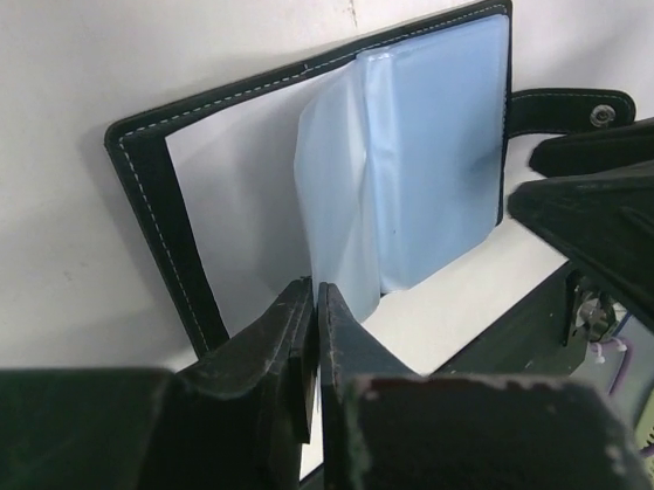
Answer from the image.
Input: Let me know the depth of pixel (487,370). In cm, please.
Output: ~29.3 cm
Input: Let me know the depth of pixel (55,350). In cm, please.
Output: ~12.3 cm
Input: Let me know the depth of pixel (195,384). In cm, please.
Output: ~6.7 cm
Input: Let me know the depth of pixel (85,290). In cm, please.
Output: ~12.2 cm
Input: Let me know the depth of pixel (75,439). In cm, please.
Output: ~3.1 cm
Input: Let me know the depth of pixel (649,398). In cm, please.
Output: ~61.1 cm
Input: Find the real distance, not the image one, between pixel (85,290) and pixel (55,350). In cm, please.
Output: ~1.9 cm
